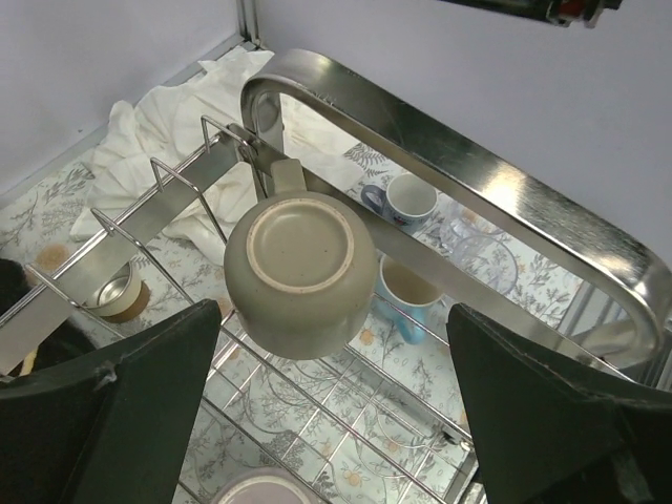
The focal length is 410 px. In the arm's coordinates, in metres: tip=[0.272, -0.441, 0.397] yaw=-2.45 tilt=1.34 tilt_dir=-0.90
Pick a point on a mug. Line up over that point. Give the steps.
Mug: pixel (406, 205)
Going straight down, the gripper lands at: (327, 309)
Error right in the picture ≈ 0.130 m
Error up in the picture ≈ 0.253 m
Picture right, in the arm's axes = (cos(yaw), sin(yaw)) = (cos(-2.45), sin(-2.45)) = (-0.770, -0.638)
Picture up, in the arm's axes = (-sin(yaw), cos(yaw)) = (0.638, -0.770)
Move = error right × picture right + error up × picture up = 0.130 × (-0.770, -0.638) + 0.253 × (0.638, -0.770) = (0.061, -0.278) m
New position = tip + move = (0.272, -0.441) + (0.061, -0.278) = (0.333, -0.719) m
Length of the move = √(0.061² + (-0.278)²) = 0.285 m
Already lined up (within 0.02 m)? 0.285 ≥ 0.02, so no
